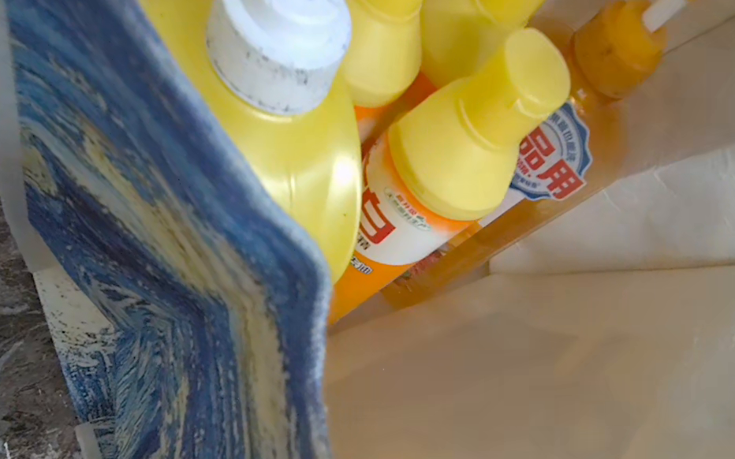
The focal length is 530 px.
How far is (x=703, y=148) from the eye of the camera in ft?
0.92

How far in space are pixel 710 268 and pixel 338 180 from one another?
9.78 inches

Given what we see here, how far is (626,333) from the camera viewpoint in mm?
312

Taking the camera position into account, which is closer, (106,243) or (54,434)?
(106,243)

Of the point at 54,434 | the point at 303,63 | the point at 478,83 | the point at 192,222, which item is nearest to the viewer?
the point at 192,222

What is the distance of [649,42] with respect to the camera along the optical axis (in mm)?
244

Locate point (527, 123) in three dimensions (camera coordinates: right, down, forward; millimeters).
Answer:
(52, -31, 182)

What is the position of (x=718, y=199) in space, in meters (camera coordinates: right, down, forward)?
(0.181, -0.012, 0.287)

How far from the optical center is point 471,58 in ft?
0.75

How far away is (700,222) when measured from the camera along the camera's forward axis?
0.984 feet

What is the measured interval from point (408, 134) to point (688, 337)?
0.19 meters

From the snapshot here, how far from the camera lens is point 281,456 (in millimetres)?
89

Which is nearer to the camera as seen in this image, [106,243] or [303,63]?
[303,63]

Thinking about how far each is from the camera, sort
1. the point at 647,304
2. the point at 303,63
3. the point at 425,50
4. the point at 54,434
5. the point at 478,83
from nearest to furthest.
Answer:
1. the point at 303,63
2. the point at 478,83
3. the point at 425,50
4. the point at 54,434
5. the point at 647,304

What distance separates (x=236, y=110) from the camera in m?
0.14

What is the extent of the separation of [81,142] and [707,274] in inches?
12.52

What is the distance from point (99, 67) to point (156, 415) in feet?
0.48

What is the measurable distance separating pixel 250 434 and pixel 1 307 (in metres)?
0.27

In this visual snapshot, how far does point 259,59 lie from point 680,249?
283 mm

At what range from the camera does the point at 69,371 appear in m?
0.29

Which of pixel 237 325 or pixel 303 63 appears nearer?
pixel 237 325

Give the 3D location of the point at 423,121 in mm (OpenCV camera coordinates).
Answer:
(20, -35, 202)

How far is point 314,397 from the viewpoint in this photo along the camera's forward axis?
77mm
